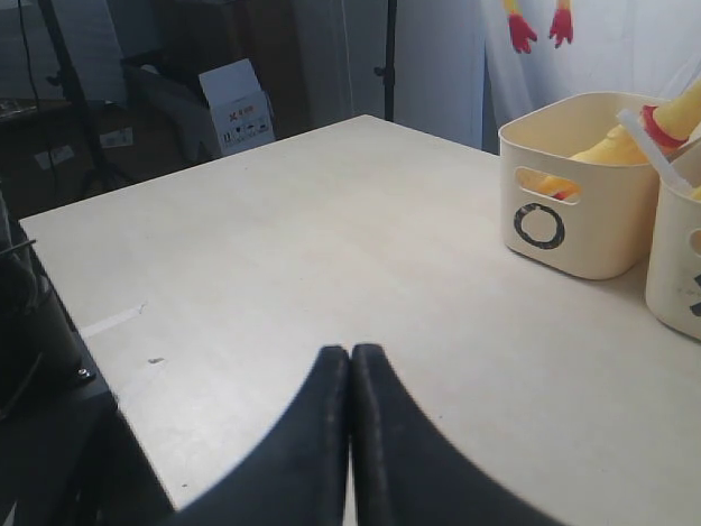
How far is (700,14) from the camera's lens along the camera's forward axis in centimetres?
74.8

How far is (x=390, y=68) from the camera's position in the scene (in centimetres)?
123.8

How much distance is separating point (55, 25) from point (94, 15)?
641 millimetres

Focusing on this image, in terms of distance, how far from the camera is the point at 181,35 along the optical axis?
6.792ft

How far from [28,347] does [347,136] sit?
74.2 centimetres

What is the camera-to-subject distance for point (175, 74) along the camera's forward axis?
1.90 m

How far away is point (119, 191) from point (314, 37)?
4.268 ft

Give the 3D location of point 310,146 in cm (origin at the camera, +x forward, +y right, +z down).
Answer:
(105.9, -7.8, -22.6)

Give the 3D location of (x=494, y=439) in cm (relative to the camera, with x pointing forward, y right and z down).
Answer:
(45.2, 11.5, 14.0)

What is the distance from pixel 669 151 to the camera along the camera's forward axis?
547 millimetres

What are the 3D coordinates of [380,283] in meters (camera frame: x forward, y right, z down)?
(0.648, 0.035, 0.024)

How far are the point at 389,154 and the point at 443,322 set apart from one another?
1.603ft

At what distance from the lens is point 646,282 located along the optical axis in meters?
0.56

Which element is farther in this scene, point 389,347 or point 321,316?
point 321,316

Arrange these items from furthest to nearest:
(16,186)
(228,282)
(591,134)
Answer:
(16,186), (591,134), (228,282)

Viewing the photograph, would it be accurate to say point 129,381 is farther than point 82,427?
Yes

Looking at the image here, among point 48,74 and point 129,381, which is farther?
point 48,74

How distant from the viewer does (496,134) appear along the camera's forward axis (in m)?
1.38

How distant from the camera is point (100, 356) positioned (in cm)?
58.0

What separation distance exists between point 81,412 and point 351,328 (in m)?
0.26

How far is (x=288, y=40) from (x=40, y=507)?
188.2cm

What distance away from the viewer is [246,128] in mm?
1838

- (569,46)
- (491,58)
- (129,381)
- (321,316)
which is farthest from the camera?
(491,58)
